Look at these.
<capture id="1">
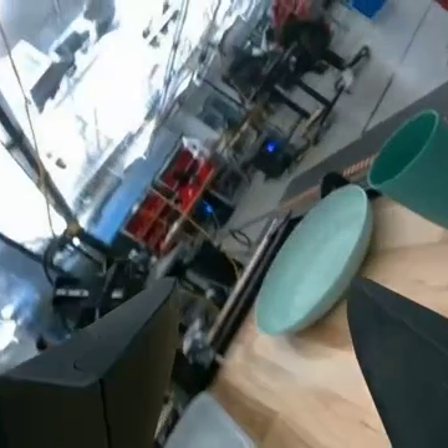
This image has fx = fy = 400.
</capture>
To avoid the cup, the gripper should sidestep left.
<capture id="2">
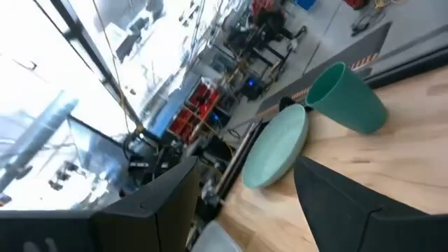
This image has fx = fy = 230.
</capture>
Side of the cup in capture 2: right.
